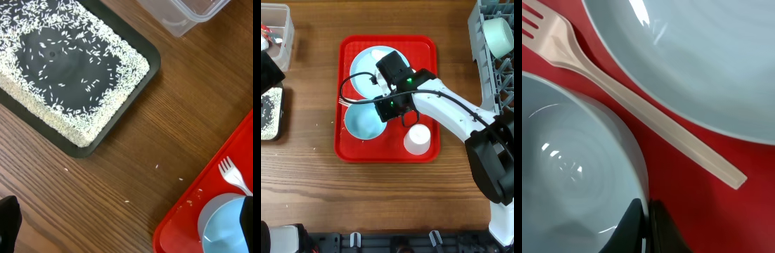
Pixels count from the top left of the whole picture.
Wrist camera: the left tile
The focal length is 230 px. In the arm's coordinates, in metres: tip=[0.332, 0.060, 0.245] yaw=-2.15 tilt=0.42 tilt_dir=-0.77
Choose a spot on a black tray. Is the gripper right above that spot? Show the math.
Black tray: at (119, 116)
Where the gripper would land: (117, 141)
Error right in the picture ≈ 0.001 m
Error up in the picture ≈ 0.038 m
Picture right, in the arm's axes = (cos(yaw), sin(yaw)) = (cos(-2.15), sin(-2.15)) = (-0.547, -0.837)
Picture up, in the arm's axes = (-sin(yaw), cos(yaw)) = (0.837, -0.547)
Move = error right × picture right + error up × picture up = 0.001 × (-0.547, -0.837) + 0.038 × (0.837, -0.547) = (0.031, -0.022) m
Goal = tip + move = (0.332, 0.060) + (0.031, -0.022) = (0.363, 0.038) m
Length of the move = √(0.031² + (-0.022)²) = 0.038 m
Lined up (within 0.02 m)? 0.038 ≥ 0.02, so no
